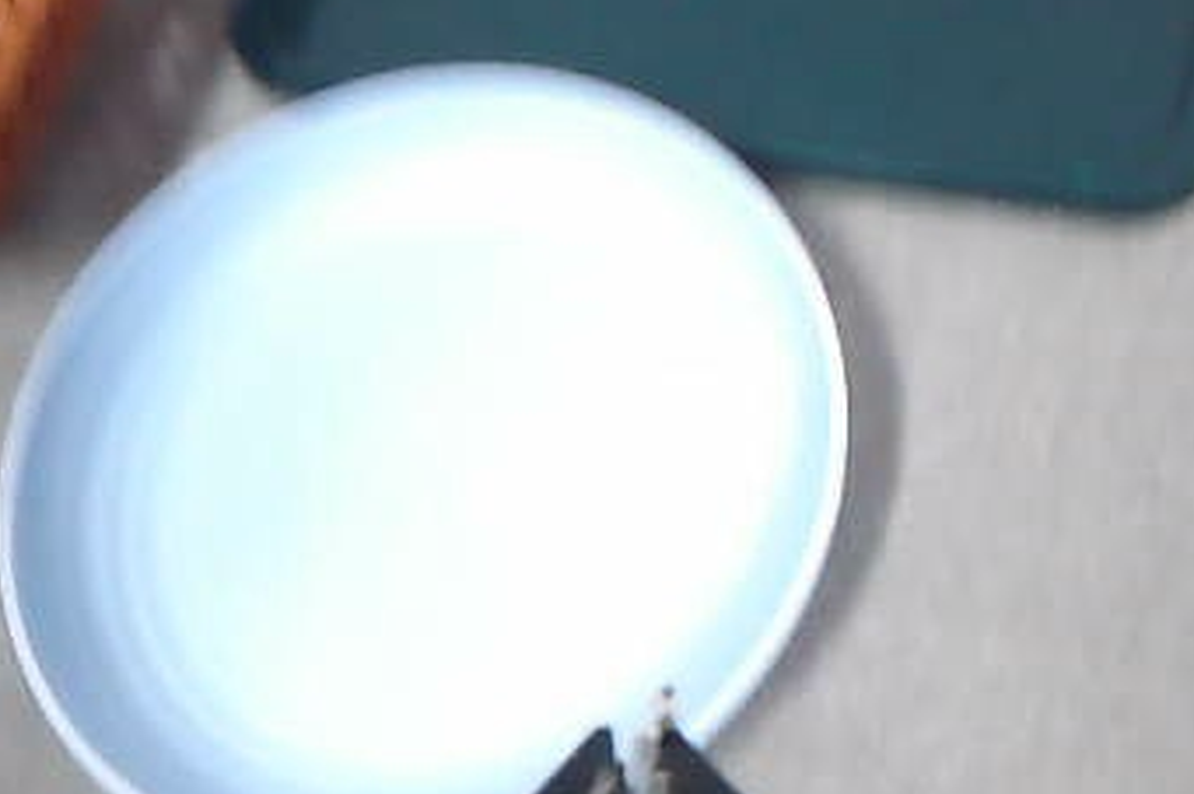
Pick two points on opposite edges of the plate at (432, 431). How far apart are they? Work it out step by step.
Actual span: about 20.5 cm
Opposite edges: (24, 671), (808, 259)
Apparent span = sqrt((808 - 24)^2 + (671 - 259)^2) = 886 px
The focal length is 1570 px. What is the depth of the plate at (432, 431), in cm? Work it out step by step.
Distance from the camera = focal length * actual span / apparent span = 1570 * 20.5 / 886 = 36.3 cm
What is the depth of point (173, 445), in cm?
39.8
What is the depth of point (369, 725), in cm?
35.9
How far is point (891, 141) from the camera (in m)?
0.388
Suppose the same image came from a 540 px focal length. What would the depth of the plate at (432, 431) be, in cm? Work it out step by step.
Distance from the camera = focal length * actual span / apparent span = 540 * 20.5 / 886 = 12.5 cm
